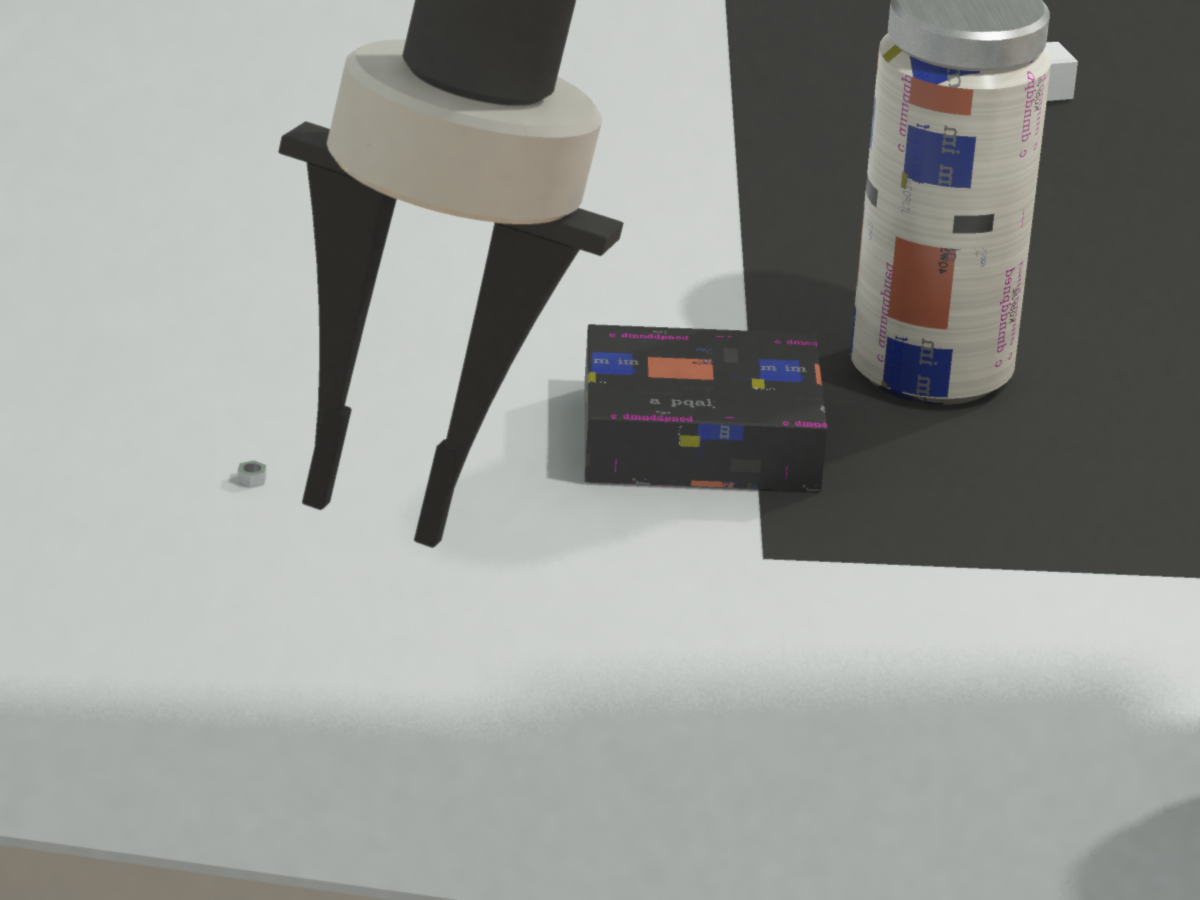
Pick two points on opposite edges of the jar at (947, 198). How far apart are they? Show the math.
Real size ≈ 6.2 cm
Opposite edges: (866, 191), (1033, 206)
Size in pixels = sqrt((1033 - 866)^2 + (206 - 191)^2) = 168 px
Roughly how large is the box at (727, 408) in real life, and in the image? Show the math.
Real size ≈ 8.6 cm
Opposite edges: (584, 403), (824, 412)
Size in pixels = sqrt((824 - 584)^2 + (412 - 403)^2) = 240 px
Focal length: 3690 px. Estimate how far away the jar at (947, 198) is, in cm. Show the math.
Depth = focal length * real size / size in pixels = 3690 * 6.2 / 168 = 136.2 cm
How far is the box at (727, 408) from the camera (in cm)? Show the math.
Depth = focal length * real size / size in pixels = 3690 * 8.6 / 240 = 132.2 cm
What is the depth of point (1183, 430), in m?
1.38
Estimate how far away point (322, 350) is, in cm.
107.7
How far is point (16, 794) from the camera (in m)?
1.14
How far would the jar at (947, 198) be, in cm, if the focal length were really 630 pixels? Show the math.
Depth = focal length * real size / size in pixels = 630 * 6.2 / 168 = 23.2 cm
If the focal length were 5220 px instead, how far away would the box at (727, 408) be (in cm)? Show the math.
Depth = focal length * real size / size in pixels = 5220 * 8.6 / 240 = 187.1 cm
